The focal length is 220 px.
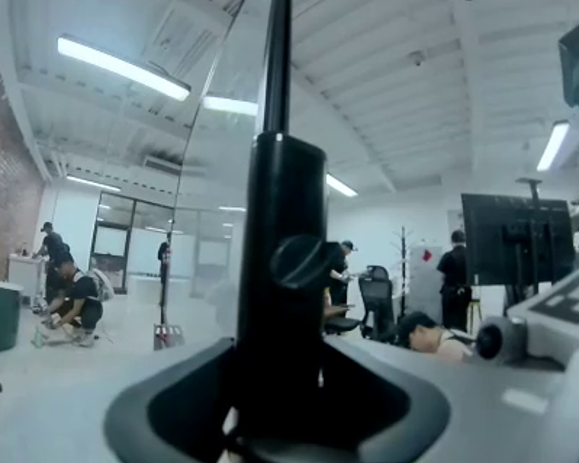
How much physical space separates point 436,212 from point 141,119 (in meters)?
4.29

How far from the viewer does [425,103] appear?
6.168 ft

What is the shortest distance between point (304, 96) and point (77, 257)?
4.83 meters

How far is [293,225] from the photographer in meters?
0.08

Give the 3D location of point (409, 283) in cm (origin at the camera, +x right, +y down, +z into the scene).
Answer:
(167.7, 71.3, 283.9)

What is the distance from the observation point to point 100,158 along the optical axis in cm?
268.9

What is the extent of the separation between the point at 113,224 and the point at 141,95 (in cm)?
309.3

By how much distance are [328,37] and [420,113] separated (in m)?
1.32

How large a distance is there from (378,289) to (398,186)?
8.160 ft

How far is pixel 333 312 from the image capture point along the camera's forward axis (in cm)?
164.5

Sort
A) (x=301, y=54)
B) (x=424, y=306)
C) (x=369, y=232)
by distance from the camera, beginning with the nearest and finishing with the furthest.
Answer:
(x=301, y=54) < (x=424, y=306) < (x=369, y=232)

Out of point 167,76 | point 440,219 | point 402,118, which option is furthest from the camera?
point 440,219

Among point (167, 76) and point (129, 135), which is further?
point (129, 135)

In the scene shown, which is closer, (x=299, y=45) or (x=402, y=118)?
(x=299, y=45)

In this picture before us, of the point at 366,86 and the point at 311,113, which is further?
the point at 311,113

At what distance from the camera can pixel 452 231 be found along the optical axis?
2.91m

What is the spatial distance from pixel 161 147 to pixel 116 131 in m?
0.69

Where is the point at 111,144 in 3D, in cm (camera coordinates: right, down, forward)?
(-270.5, -137.5, 258.6)

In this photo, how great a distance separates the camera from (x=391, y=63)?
4.888 ft

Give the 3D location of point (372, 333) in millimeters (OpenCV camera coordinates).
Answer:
(788, 942, 1901)

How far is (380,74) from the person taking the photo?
1.63 metres

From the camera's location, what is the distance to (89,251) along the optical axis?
3322mm

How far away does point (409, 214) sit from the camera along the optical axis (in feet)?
11.43
